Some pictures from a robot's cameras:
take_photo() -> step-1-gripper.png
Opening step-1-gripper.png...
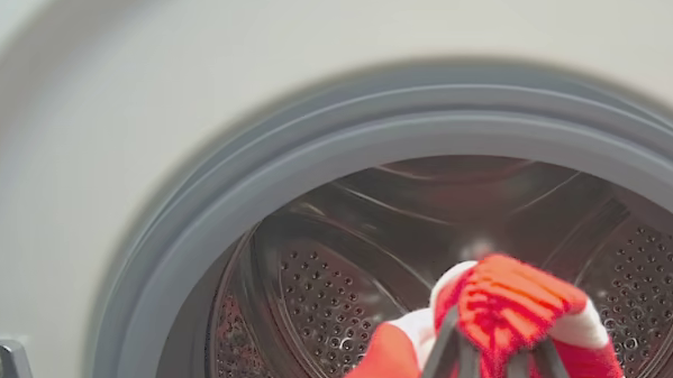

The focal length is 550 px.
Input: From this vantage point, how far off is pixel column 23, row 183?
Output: About 222 millimetres
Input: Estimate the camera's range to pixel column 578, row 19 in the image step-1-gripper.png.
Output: About 162 millimetres
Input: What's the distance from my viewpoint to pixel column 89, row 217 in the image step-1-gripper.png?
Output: About 219 millimetres
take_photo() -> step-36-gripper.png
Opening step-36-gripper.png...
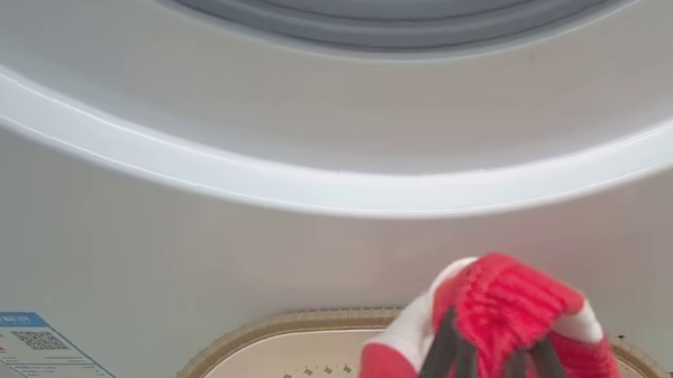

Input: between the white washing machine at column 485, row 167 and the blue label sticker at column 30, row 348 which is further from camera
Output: The blue label sticker
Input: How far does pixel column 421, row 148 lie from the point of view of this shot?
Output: About 242 millimetres
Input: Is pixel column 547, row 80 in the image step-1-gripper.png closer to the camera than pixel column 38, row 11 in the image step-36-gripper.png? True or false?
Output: True
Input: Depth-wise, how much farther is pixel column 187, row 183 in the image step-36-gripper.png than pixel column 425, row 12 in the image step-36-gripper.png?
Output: About 53 millimetres
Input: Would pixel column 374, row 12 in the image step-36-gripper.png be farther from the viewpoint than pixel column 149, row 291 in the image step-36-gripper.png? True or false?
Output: False
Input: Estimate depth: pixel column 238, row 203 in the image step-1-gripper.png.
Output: About 193 millimetres
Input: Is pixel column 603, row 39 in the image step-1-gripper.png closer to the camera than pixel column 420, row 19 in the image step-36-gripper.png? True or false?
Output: True
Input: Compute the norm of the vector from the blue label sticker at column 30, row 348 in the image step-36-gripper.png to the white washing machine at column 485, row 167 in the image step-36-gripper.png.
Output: About 323 millimetres
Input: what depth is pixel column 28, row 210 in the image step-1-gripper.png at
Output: About 223 millimetres
